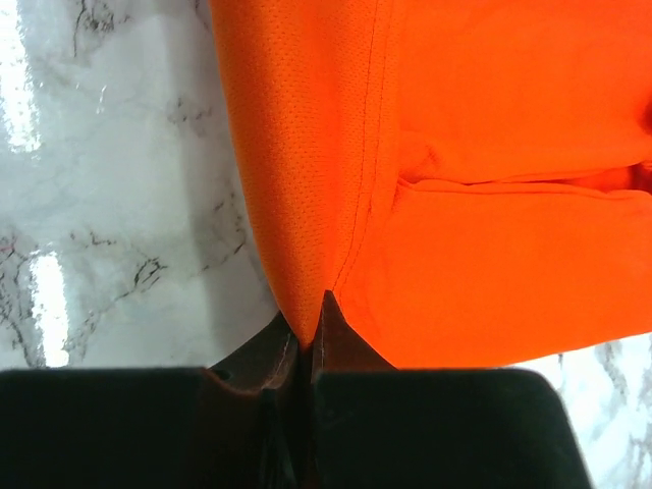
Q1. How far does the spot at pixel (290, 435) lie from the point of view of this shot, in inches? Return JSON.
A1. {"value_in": 2.5}

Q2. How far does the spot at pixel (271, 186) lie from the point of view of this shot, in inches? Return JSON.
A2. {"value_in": 4.9}

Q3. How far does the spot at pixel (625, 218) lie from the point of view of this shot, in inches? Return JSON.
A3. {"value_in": 9.4}

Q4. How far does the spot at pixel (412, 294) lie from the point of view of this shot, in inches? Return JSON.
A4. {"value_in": 7.4}

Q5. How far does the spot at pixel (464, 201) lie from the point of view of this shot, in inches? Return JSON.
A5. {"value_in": 7.5}

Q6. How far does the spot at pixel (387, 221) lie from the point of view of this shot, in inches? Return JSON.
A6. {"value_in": 6.8}

